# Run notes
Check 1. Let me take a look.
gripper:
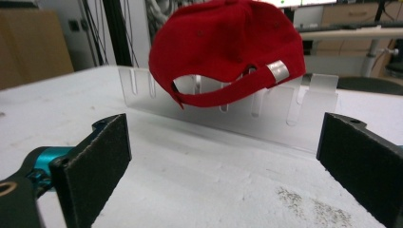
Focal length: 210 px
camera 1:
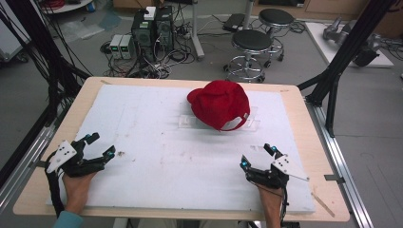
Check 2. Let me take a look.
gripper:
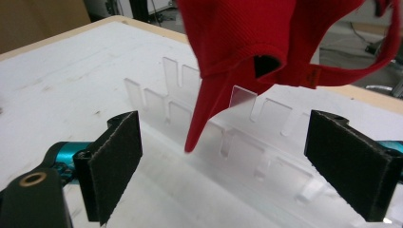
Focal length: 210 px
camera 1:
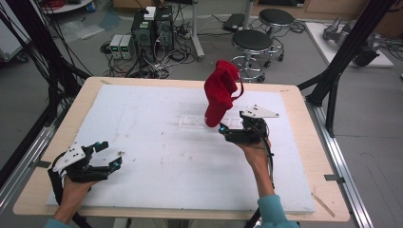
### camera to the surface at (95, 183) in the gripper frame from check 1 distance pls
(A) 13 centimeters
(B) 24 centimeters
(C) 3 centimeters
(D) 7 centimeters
(D) 7 centimeters

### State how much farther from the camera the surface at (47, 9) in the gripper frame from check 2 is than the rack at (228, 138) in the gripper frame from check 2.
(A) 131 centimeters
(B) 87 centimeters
(A) 131 centimeters

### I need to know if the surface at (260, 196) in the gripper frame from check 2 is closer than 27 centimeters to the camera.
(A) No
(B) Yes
(B) Yes

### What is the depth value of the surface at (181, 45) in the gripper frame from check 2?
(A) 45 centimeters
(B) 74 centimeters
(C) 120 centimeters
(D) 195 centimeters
(A) 45 centimeters

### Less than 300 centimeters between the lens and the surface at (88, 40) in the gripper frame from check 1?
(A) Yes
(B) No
(A) Yes

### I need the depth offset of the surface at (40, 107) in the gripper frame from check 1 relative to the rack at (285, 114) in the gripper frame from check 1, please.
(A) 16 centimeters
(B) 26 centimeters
(A) 16 centimeters

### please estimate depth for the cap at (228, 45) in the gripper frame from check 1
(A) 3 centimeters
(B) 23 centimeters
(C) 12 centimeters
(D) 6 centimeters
(B) 23 centimeters

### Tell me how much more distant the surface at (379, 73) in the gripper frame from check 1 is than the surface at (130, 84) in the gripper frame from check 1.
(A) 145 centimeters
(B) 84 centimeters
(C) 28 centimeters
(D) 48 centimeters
(A) 145 centimeters

